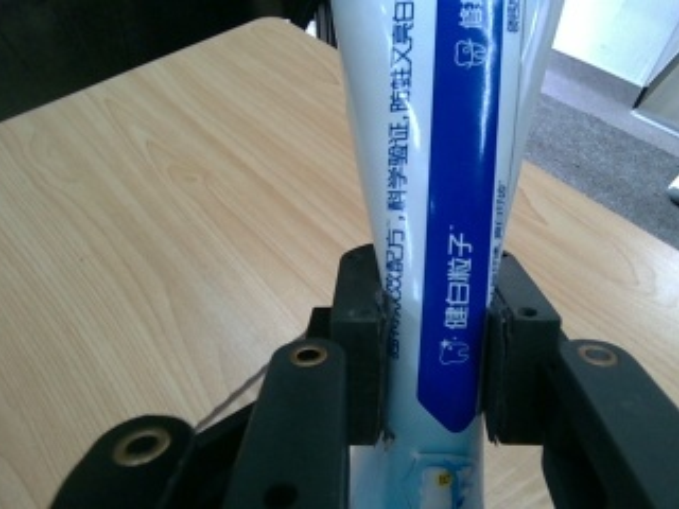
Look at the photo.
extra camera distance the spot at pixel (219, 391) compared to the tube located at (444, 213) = 17.9 cm
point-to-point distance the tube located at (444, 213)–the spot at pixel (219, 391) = 21.3 cm
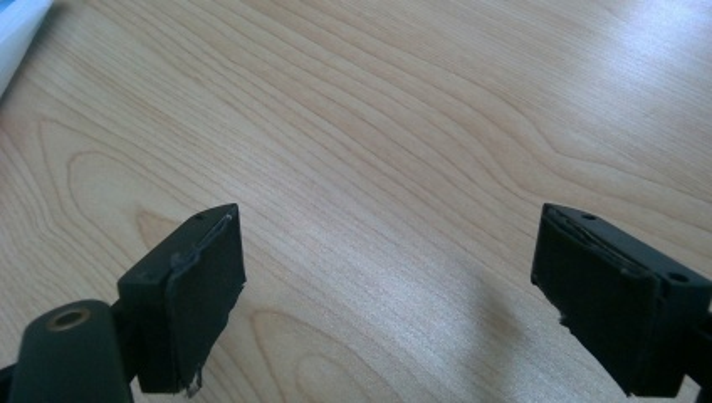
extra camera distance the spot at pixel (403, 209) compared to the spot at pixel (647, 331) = 7.0 cm
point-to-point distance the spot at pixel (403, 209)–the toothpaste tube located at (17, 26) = 18.9 cm
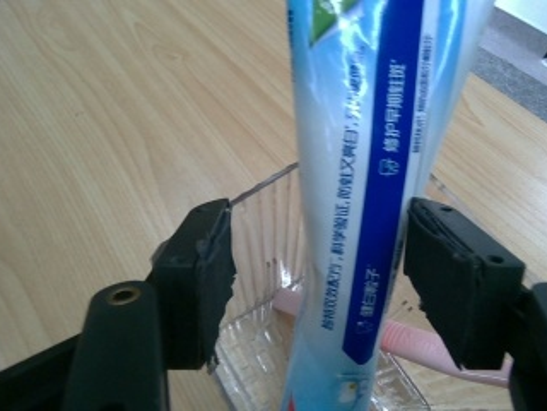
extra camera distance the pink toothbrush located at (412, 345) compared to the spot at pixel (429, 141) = 4.7 cm
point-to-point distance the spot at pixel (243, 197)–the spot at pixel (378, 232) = 5.1 cm
